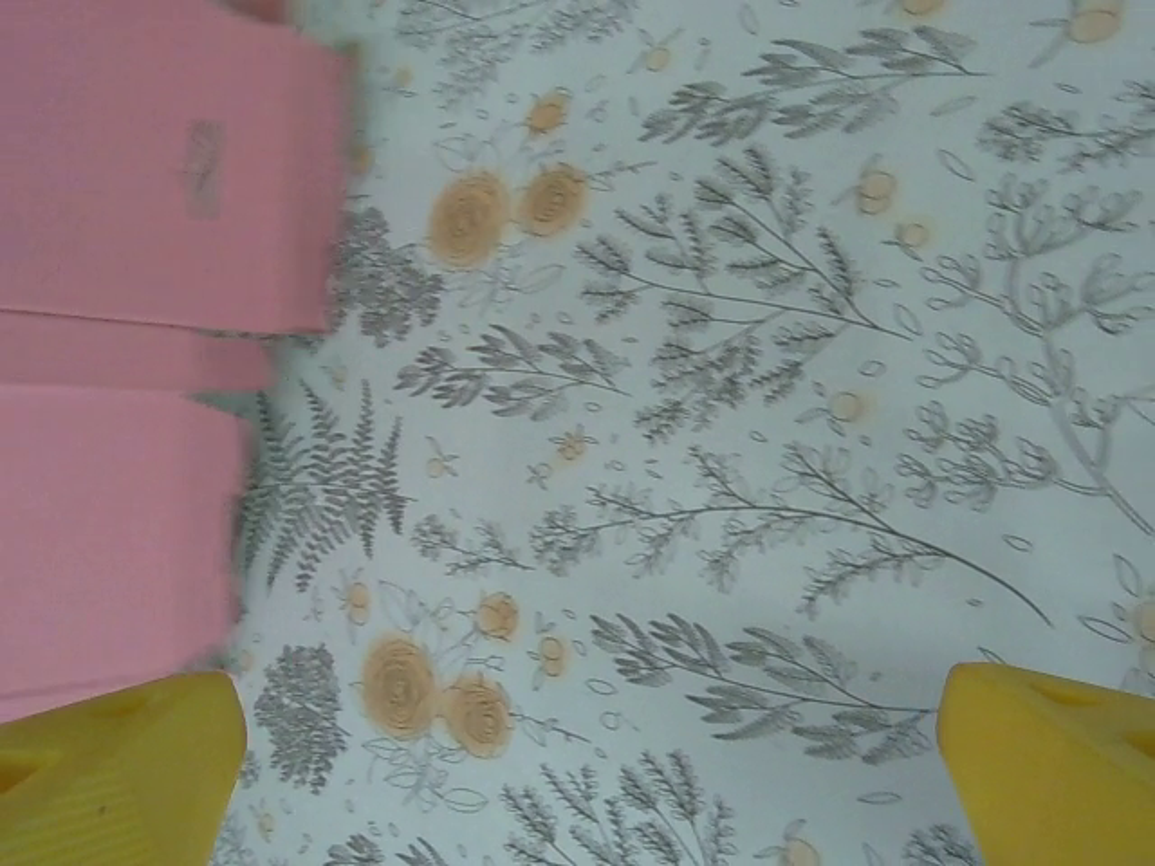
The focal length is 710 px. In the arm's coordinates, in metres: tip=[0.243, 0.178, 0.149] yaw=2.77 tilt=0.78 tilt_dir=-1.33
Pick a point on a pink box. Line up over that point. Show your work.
Pink box: pixel (145, 181)
Spot straight below the gripper: (814, 618)
Error right in the image ≈ -0.225 m
Error up in the image ≈ 0.168 m
Image right, in the arm's axes = (cos(yaw), sin(yaw)) = (cos(2.77), sin(2.77)) = (-0.932, 0.363)
Image up, in the arm's axes = (-sin(yaw), cos(yaw)) = (-0.363, -0.932)
Move = error right × image right + error up × image up = -0.225 × (-0.932, 0.363) + 0.168 × (-0.363, -0.932) = (0.149, -0.238) m
Target = tip + move = (0.243, 0.178) + (0.149, -0.238) = (0.392, -0.060) m
Length of the move = √(0.149² + (-0.238)²) = 0.281 m
Lined up already (within 0.02 m)? 0.281 ≥ 0.02, so no
